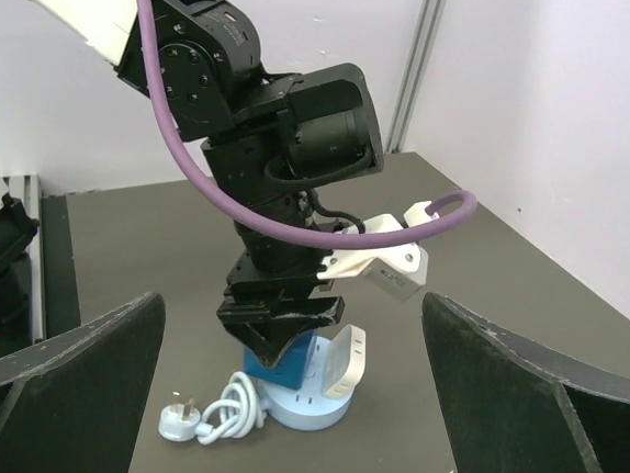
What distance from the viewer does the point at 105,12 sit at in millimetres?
238

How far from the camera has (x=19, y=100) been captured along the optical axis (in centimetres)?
64.0

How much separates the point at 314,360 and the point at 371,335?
108mm

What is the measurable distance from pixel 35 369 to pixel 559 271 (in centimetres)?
75.8

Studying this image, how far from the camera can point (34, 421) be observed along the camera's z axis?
0.07 metres

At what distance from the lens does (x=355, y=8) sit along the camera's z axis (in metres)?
0.79

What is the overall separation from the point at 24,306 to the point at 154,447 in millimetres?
230

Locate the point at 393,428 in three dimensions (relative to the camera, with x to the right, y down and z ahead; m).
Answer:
(0.081, 0.198, 0.439)

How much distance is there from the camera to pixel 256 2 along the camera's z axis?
2.327 ft

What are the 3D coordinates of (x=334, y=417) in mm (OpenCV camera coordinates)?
(19, 181, 426)

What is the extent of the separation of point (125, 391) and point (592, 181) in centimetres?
70.4

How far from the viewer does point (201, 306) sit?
0.53 metres

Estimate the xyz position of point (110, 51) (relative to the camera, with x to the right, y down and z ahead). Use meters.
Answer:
(-0.119, -0.108, 0.247)

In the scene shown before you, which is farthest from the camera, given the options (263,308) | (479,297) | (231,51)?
(479,297)

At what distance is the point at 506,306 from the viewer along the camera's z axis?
609mm

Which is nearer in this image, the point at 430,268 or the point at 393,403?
the point at 393,403

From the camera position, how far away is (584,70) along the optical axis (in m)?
0.62

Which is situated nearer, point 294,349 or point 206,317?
point 294,349

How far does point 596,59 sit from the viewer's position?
602 mm

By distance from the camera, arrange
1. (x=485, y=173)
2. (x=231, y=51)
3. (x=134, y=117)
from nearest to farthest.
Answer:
(x=231, y=51) → (x=134, y=117) → (x=485, y=173)

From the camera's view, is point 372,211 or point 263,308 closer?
point 263,308

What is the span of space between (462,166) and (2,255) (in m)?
0.76
